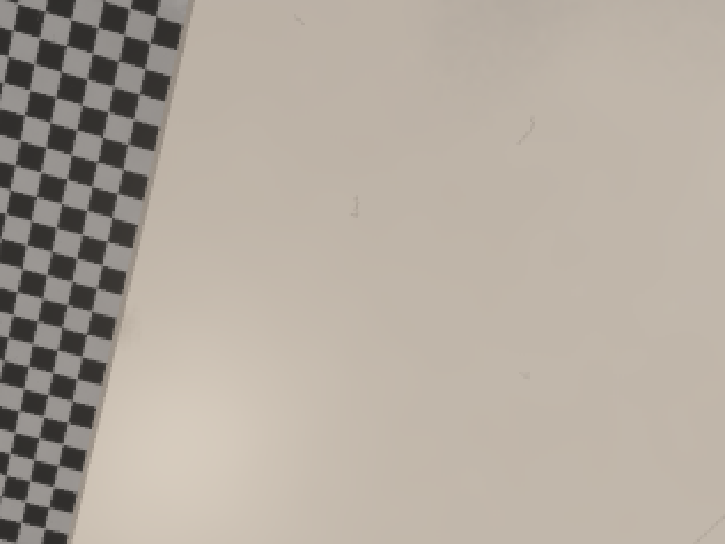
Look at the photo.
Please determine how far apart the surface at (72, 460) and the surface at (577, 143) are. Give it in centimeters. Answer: Approx. 88.8 cm
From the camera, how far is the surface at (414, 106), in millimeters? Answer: Approx. 225 mm
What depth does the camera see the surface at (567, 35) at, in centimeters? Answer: Approx. 21.9 cm
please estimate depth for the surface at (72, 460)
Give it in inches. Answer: Approx. 39.5 in
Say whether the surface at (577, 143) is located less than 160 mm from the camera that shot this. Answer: No
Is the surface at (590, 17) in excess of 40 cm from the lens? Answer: No
